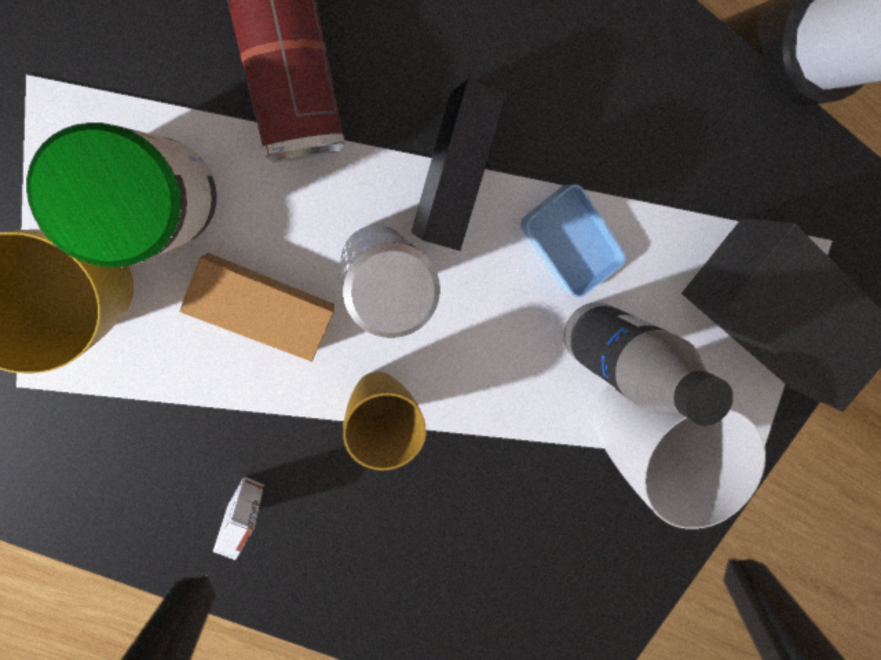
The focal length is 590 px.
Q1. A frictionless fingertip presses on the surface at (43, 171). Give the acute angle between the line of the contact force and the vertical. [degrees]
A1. 0 deg.

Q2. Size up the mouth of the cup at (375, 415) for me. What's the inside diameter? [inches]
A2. 2 inches.

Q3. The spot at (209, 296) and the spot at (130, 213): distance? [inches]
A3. 4 inches.

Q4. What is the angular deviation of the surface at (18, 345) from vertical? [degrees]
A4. 3 deg.

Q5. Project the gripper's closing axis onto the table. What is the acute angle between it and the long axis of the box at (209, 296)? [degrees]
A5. 28 deg.

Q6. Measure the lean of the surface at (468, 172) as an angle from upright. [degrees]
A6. 90 deg.

